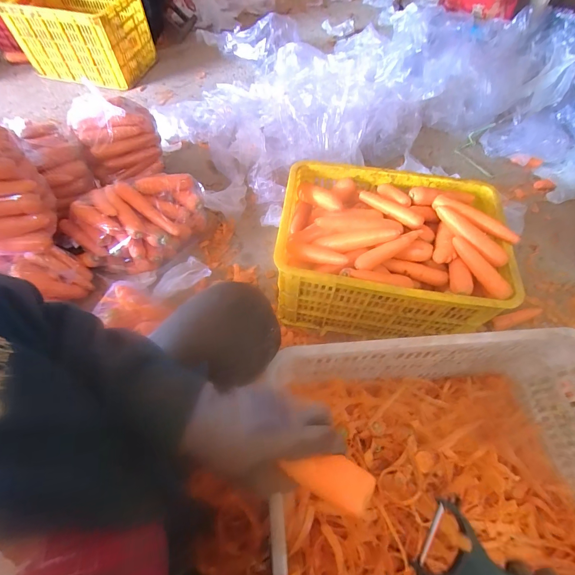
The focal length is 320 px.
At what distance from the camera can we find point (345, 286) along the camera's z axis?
0.69 meters

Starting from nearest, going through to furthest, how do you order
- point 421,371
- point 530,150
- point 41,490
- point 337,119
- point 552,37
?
point 41,490
point 421,371
point 337,119
point 530,150
point 552,37

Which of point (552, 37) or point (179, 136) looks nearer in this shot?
point (179, 136)

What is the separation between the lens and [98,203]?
35.77 inches

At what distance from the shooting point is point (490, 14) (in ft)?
5.59

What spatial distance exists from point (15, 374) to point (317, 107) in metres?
1.20

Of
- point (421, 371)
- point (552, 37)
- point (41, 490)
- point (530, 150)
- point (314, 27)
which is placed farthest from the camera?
point (314, 27)

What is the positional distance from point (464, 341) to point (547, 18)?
2046mm

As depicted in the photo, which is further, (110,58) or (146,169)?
(110,58)

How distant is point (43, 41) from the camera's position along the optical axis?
1714mm

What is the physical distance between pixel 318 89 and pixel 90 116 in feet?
2.53

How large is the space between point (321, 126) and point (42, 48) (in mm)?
1774

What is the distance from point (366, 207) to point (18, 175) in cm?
87.9

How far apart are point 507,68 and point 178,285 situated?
1646mm

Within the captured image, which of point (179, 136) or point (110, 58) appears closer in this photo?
point (179, 136)

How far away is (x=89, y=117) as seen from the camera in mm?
1016

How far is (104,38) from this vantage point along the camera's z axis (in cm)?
159.0

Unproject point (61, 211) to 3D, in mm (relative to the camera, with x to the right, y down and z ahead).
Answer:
(-719, -243, 1006)

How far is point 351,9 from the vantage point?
2.15 metres

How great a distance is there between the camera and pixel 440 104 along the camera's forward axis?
1.40m

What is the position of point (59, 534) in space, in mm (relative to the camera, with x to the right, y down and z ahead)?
(-138, 149, 190)

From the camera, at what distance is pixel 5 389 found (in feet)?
0.63

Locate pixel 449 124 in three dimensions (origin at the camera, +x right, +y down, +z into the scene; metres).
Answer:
(0.736, -0.739, 1.437)
